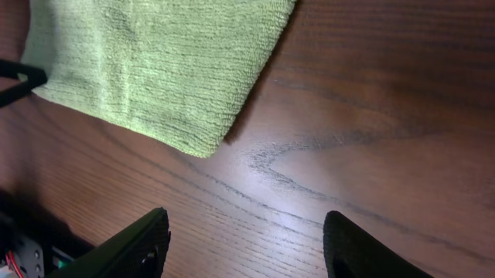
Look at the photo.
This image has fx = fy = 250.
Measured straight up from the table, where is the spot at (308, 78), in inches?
About 0.0 in.

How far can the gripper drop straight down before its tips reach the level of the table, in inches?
About 3.3 in.

